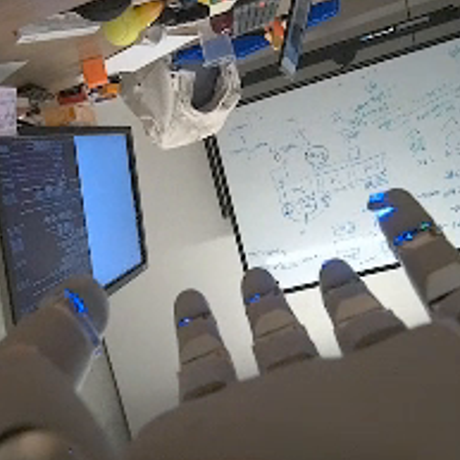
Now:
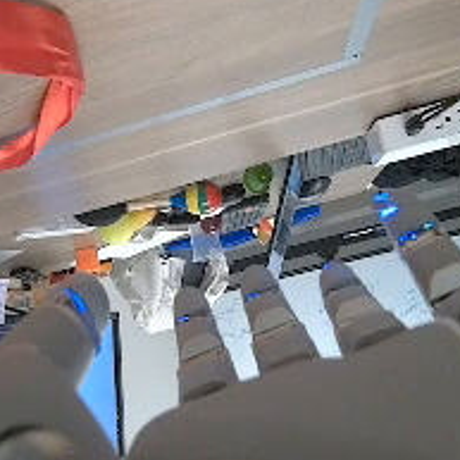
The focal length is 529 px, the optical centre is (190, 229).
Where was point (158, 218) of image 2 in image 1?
[165, 13]
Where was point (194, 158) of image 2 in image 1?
out of view
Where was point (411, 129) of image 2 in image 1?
out of view
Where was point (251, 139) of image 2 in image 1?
out of view
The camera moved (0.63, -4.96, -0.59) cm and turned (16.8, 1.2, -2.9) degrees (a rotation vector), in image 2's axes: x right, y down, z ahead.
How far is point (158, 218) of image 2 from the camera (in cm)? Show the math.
In image 1: (165, 13)
Lens distortion: small, but non-square pixels can throw off triangulation
Depth by eye ≈ 104.2 cm
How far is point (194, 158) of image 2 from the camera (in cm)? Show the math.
In image 1: out of view, so can't triangulate
Depth by eye ≈ 66.9 cm
